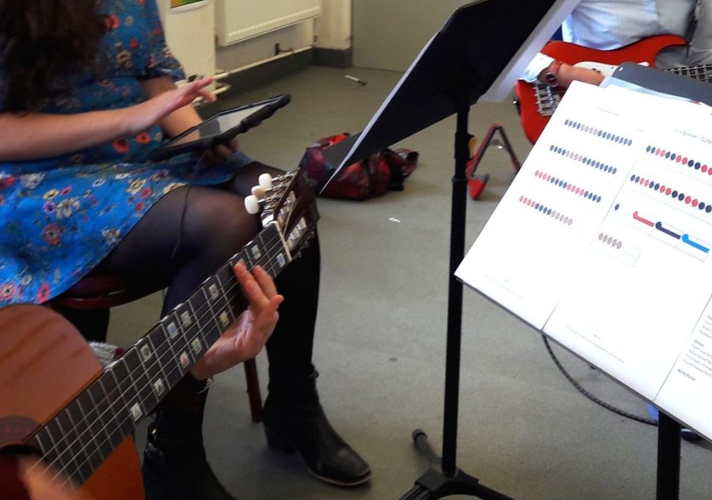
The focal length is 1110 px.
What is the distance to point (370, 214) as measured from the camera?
342cm

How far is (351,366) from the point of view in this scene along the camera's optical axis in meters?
2.49

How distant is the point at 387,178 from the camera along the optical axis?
3.59 meters

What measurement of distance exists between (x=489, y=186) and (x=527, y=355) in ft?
3.94

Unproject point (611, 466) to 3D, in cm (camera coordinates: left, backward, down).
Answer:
(-49, -216, 41)

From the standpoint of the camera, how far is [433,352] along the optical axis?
257cm

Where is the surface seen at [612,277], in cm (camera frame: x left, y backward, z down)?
(-29, -127, 3)

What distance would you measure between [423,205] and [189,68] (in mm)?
1181

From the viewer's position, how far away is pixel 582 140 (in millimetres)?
1383

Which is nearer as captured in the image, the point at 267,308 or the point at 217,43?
the point at 267,308

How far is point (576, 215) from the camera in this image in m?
1.35

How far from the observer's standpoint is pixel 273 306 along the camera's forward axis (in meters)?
1.40

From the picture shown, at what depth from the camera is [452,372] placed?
188cm

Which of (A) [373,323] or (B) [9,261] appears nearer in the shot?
(B) [9,261]

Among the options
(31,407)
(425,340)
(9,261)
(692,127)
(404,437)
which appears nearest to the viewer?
(31,407)

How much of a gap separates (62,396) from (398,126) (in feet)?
2.36

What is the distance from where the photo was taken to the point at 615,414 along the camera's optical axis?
7.71ft

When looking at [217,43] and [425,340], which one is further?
[217,43]

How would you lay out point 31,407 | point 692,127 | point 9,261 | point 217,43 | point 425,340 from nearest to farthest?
point 31,407 → point 692,127 → point 9,261 → point 425,340 → point 217,43

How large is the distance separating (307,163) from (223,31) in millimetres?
2367

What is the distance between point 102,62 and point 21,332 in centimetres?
97

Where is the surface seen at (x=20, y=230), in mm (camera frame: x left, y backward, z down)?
(563, -1852, -32)

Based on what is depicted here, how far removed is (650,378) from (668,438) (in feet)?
0.42
